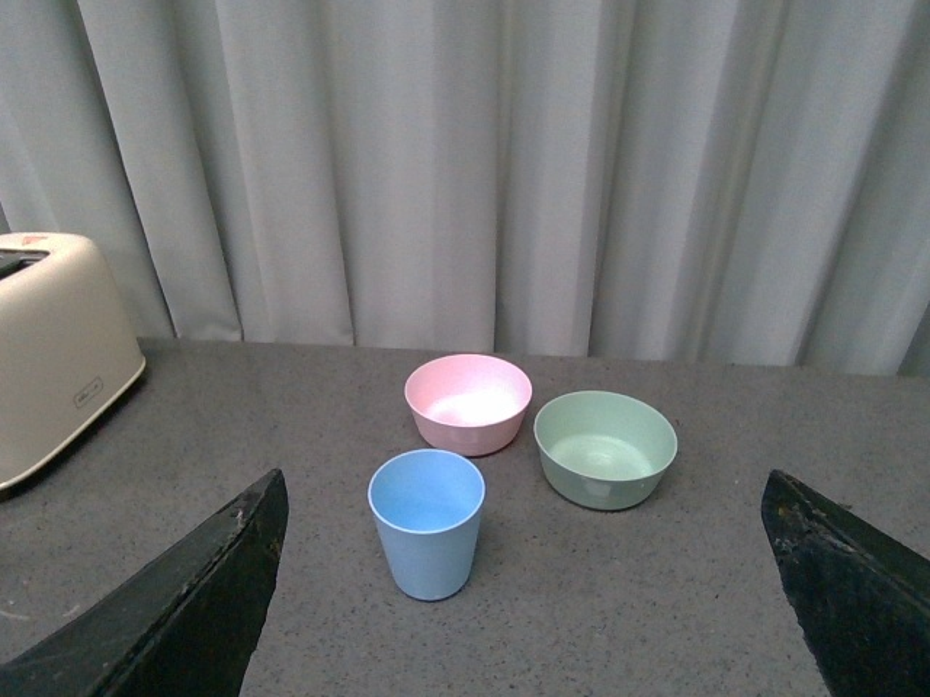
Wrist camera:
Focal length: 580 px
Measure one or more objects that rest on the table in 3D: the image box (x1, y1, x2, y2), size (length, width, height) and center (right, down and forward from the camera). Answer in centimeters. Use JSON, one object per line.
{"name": "blue cup", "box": [368, 449, 485, 601], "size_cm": [7.6, 7.5, 8.3], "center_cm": [-2.6, 12.7, 40.1]}

